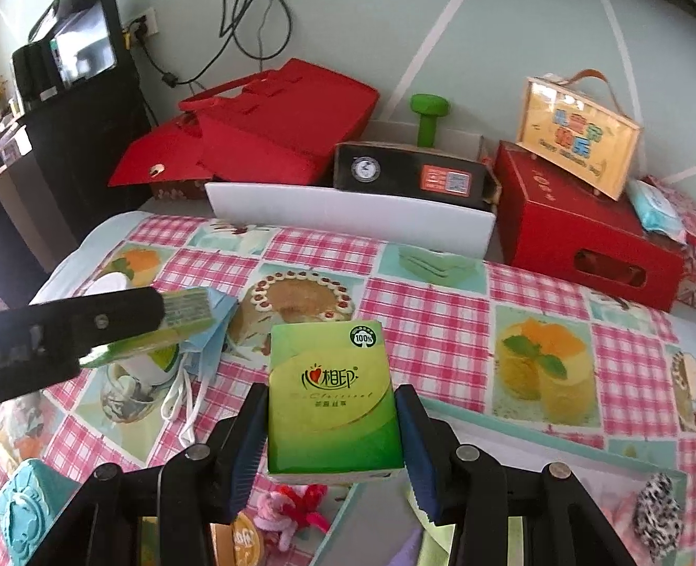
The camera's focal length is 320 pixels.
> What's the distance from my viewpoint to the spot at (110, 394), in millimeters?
It's 237 millimeters away.
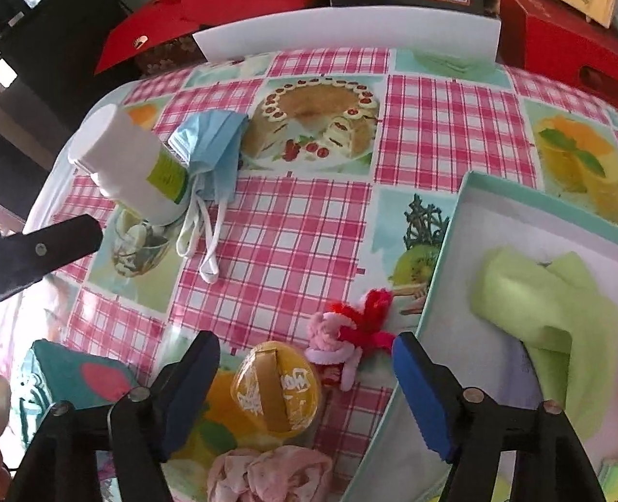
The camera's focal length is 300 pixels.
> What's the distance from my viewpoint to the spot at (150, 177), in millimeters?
It's 179 millimeters away.
